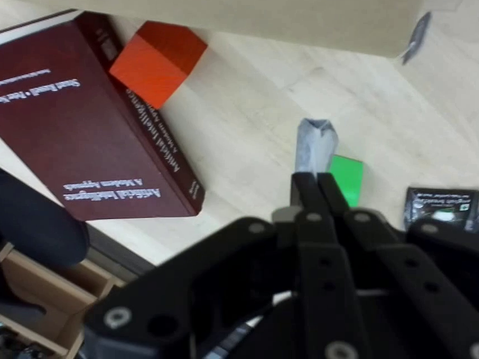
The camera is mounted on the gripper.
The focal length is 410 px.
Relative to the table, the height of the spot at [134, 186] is 3.7 centimetres.
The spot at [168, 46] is 3.7 centimetres above the table.
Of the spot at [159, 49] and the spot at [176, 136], the spot at [159, 49] is higher.
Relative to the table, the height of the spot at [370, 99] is 0.0 centimetres.
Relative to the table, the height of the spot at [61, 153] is 3.6 centimetres.
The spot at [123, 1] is 8.6 centimetres above the table.
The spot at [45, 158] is 3.6 centimetres above the table.
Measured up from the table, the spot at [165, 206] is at 3.7 centimetres.
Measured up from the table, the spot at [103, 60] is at 3.1 centimetres.
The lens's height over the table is 30.4 centimetres.
